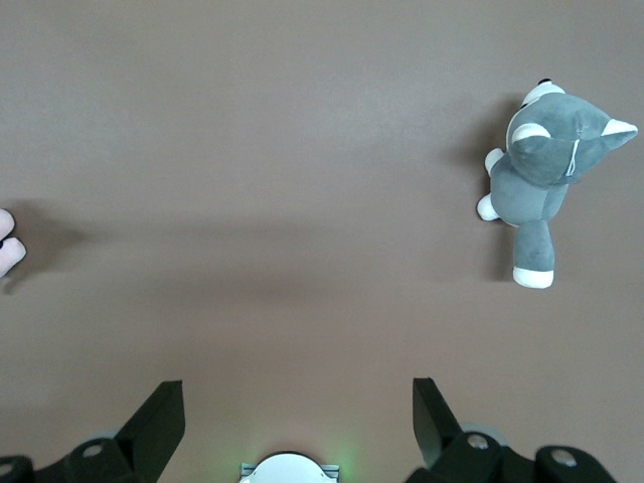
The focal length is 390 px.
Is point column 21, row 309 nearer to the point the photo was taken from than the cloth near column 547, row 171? no
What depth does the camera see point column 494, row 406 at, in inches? Around 27.5 in.
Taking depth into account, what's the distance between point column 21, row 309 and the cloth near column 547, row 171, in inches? That's roughly 33.3 in.
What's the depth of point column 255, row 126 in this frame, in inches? The depth is 23.8 in.
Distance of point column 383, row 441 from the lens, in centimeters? The camera is 71.5 cm from point column 383, row 441.
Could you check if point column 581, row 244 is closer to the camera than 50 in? yes
